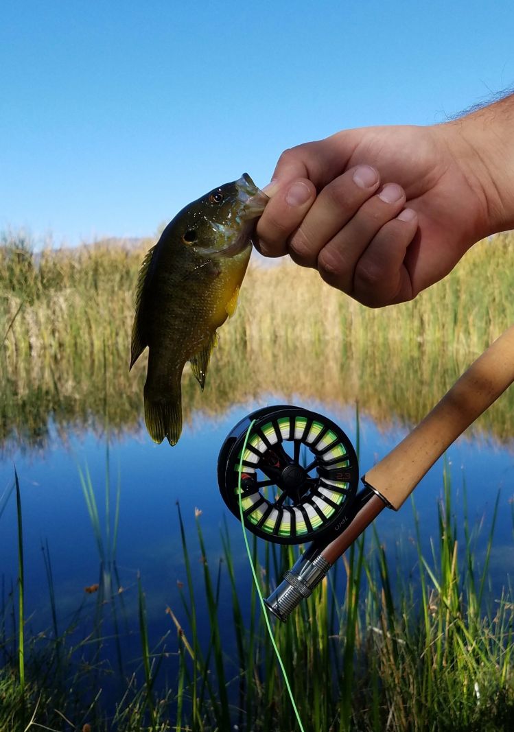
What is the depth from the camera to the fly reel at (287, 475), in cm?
30.5
